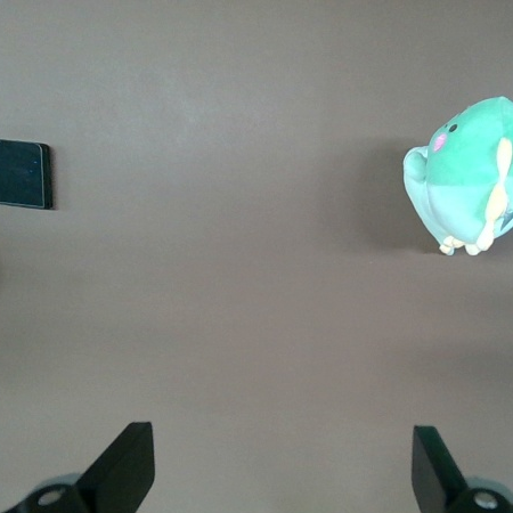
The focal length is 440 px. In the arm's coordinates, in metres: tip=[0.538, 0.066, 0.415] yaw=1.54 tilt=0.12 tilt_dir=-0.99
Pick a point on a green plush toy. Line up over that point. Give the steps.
Green plush toy: pixel (477, 179)
Spot straight below the gripper: (337, 261)
Offset right in the image ≈ 0.126 m
Offset up in the image ≈ 0.099 m
Image right, in the arm's axes = (cos(yaw), sin(yaw)) = (cos(1.54), sin(1.54)) = (0.031, 1.000)
Image up, in the arm's axes = (-sin(yaw), cos(yaw)) = (-1.000, 0.031)
Move = offset right × image right + offset up × image up = 0.126 × (0.031, 1.000) + 0.099 × (-1.000, 0.031) = (-0.095, 0.129) m
New position = tip + move = (0.538, 0.066) + (-0.095, 0.129) = (0.443, 0.195) m
Distance to move = √((-0.095)² + 0.129²) = 0.160 m
Lined up already (within 0.02 m)? 0.160 ≥ 0.02, so no
